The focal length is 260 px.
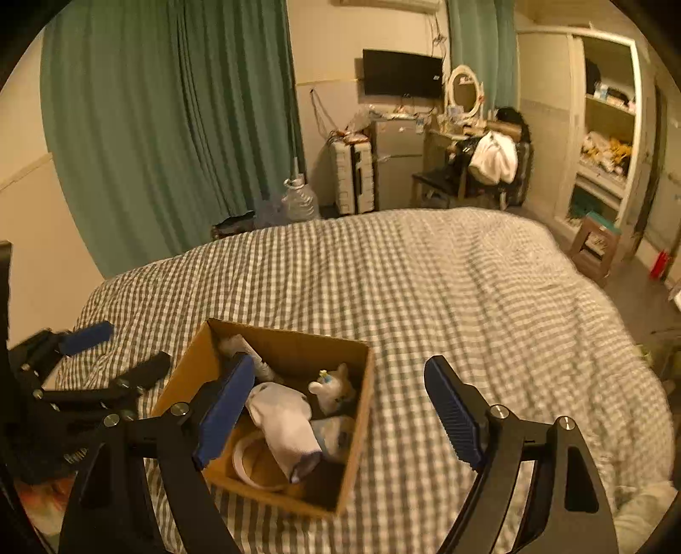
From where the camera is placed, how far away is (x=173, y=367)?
0.400m

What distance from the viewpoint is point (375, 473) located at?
0.838 feet

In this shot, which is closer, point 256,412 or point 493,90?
point 256,412

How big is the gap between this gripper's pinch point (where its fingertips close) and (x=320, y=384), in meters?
0.185

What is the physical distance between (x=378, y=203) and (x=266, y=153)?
109.1 cm

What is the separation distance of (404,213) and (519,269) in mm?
327

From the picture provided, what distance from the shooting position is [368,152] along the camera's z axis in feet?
5.811

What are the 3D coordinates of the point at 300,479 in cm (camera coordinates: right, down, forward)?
(-4.3, 20.7, 22.5)

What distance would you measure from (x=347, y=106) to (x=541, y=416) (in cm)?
236.4

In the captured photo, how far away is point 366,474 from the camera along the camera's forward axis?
256mm

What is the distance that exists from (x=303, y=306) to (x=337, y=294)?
2.56 inches

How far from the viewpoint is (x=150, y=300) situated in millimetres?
503

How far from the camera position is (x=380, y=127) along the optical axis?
1.693 m

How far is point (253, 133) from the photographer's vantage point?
1.915m

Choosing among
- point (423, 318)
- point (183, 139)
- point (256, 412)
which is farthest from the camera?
point (183, 139)

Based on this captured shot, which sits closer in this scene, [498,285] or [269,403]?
[269,403]

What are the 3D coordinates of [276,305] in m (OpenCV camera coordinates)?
(-0.120, 0.037, 0.486)

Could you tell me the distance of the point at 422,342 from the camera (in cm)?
38.5

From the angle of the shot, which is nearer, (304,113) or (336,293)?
(336,293)

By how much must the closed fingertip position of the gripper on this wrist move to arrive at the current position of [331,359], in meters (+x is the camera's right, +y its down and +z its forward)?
(-0.012, 0.051, 0.176)

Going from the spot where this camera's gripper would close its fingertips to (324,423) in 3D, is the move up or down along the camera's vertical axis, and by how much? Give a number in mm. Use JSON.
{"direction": "down", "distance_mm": 115}

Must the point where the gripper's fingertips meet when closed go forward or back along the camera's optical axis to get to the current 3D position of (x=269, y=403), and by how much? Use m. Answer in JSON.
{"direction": "forward", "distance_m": 0.127}

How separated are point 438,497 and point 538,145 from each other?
9.732 feet

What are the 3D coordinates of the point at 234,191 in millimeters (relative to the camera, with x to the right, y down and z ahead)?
(-985, -883, 2200)

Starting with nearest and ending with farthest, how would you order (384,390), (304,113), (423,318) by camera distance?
(384,390) → (423,318) → (304,113)

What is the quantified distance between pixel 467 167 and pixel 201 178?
2.046 m

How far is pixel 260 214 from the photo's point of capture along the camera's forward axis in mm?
1950
